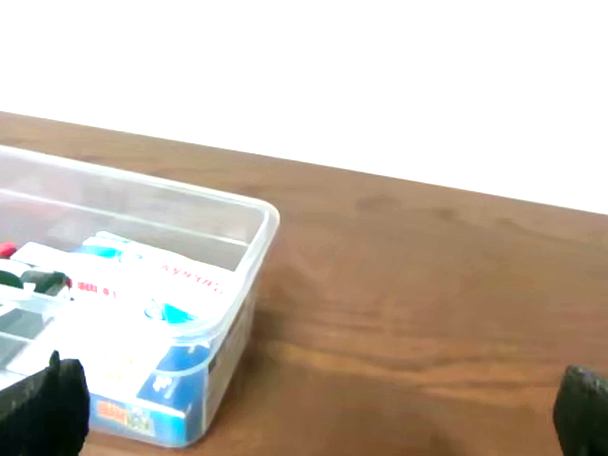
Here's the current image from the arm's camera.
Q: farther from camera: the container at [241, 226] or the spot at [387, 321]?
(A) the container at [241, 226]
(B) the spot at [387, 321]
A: B
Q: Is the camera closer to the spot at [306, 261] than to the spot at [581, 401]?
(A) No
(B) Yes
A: A
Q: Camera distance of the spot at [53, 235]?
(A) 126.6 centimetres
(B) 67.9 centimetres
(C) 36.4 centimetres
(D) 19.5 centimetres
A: C
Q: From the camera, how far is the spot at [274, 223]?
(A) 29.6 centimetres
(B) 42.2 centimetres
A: A
